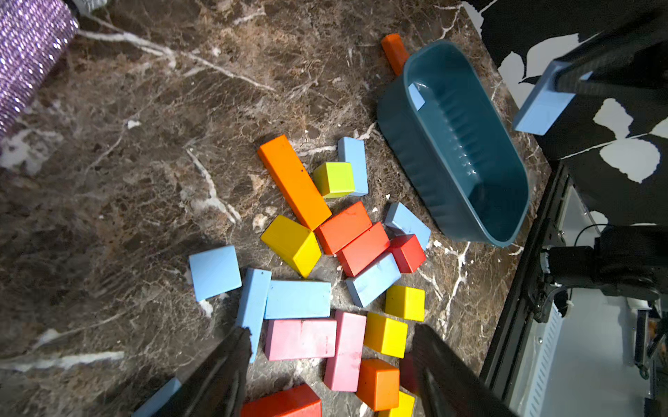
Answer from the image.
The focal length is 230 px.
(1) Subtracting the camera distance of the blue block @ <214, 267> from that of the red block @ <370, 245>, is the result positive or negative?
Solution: positive
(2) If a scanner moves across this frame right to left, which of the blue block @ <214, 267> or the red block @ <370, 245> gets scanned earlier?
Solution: the red block
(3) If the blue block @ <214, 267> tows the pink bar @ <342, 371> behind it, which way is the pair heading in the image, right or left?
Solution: left
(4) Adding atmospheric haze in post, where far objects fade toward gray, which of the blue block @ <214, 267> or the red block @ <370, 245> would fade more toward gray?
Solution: the red block
